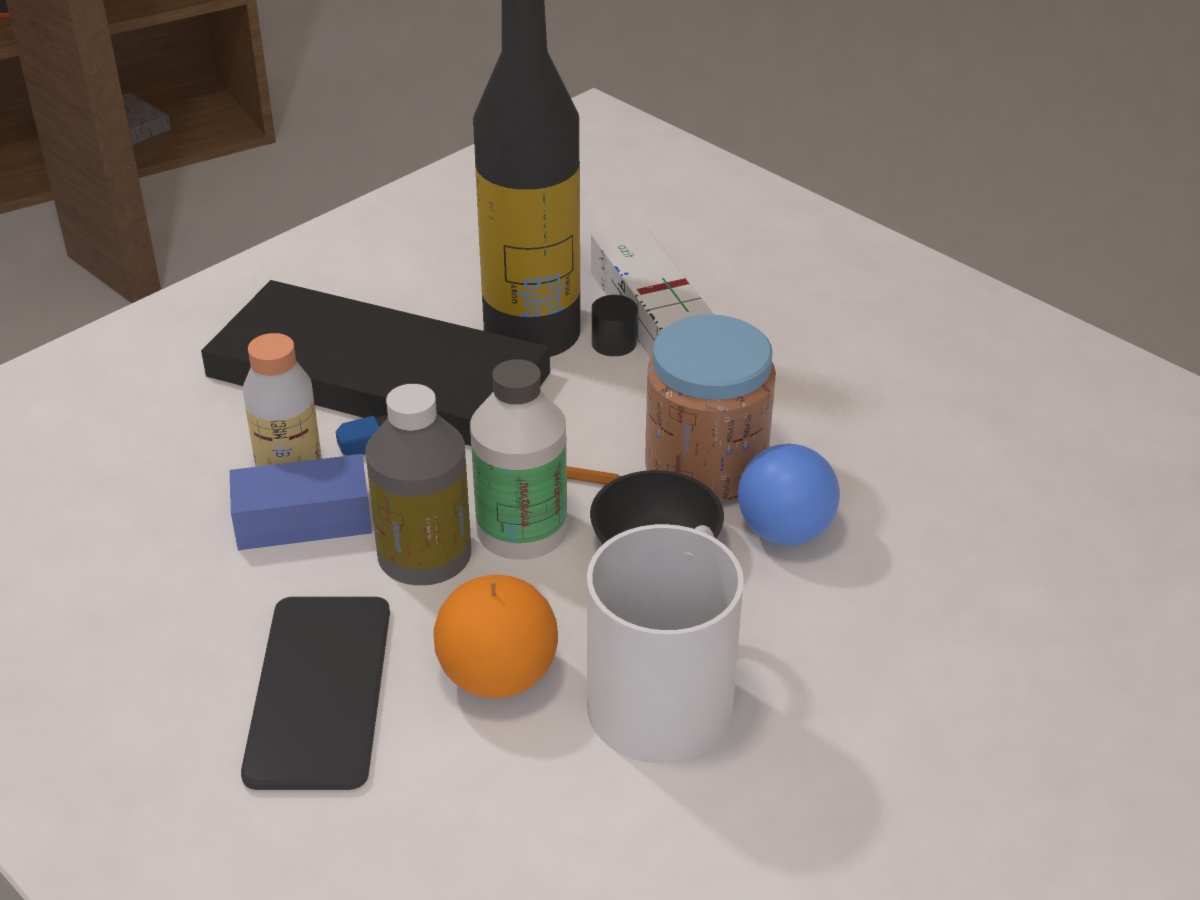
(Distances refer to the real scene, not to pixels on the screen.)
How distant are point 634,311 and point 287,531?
0.325 meters

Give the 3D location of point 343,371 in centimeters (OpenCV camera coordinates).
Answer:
(-18.8, -5.8, 120.5)

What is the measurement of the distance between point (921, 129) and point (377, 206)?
5.694 feet

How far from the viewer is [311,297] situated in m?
1.278

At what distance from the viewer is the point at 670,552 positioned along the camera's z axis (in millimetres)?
966

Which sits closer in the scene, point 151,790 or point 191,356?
point 151,790

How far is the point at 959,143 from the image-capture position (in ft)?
9.529

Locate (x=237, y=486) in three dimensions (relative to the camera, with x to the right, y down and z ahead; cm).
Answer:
(-24.2, 2.4, 109.5)

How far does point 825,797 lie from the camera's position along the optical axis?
94.0cm

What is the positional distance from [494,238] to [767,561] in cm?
31.6

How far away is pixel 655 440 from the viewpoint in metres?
1.118

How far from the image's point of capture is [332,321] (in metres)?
1.253

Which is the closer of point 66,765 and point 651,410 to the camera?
point 66,765

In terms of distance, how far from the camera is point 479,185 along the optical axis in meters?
1.187

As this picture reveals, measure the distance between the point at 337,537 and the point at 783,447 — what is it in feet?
1.000

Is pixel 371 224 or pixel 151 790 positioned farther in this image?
pixel 371 224

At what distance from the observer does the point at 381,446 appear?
3.344 ft
